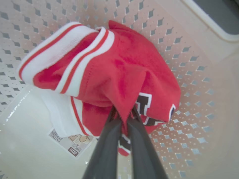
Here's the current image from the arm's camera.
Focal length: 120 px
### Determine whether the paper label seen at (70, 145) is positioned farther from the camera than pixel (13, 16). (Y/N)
Y

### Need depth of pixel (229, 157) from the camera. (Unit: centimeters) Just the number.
8.9

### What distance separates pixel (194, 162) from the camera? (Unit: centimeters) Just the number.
11.4

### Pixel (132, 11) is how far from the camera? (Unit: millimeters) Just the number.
124

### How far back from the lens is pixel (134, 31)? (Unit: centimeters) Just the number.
13.8

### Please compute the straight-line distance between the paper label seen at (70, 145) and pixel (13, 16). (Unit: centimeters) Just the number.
18.0

